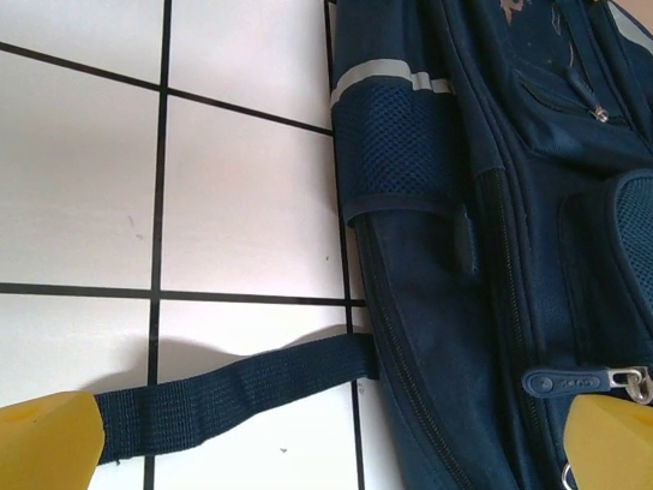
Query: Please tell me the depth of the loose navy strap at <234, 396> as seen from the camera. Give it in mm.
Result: The camera is separated from the loose navy strap at <234, 396> by 200 millimetres.
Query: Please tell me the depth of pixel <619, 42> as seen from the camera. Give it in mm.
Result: The camera is separated from pixel <619, 42> by 327 millimetres.
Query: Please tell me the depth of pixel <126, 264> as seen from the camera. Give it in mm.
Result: The camera is separated from pixel <126, 264> by 198 millimetres.
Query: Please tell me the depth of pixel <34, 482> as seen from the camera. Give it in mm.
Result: The camera is separated from pixel <34, 482> by 75 millimetres.
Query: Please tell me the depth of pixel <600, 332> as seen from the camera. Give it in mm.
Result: The camera is separated from pixel <600, 332> by 192 millimetres.
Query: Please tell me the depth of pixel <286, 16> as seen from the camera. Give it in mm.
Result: The camera is separated from pixel <286, 16> by 285 millimetres.
